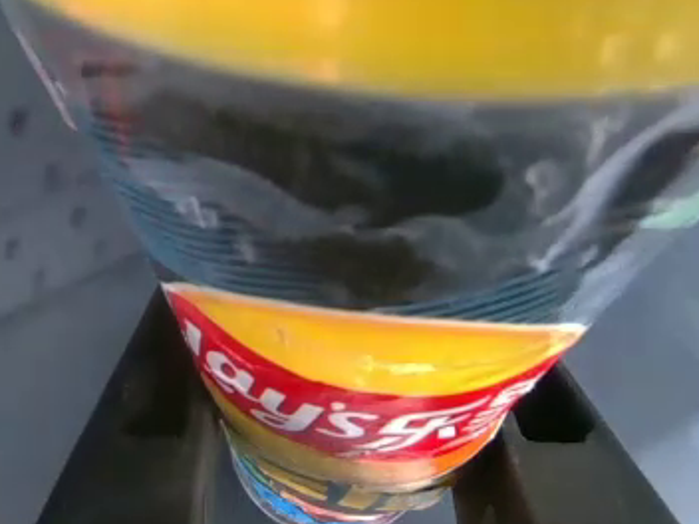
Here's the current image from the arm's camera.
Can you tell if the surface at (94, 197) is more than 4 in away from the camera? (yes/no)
Yes
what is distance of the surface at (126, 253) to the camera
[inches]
Its depth is about 9.7 in.
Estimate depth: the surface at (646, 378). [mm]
It's 243 mm away.
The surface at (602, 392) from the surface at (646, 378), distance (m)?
Estimated: 0.017 m.
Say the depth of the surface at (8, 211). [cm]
About 19.7 cm from the camera.
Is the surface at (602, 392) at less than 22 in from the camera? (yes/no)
Yes
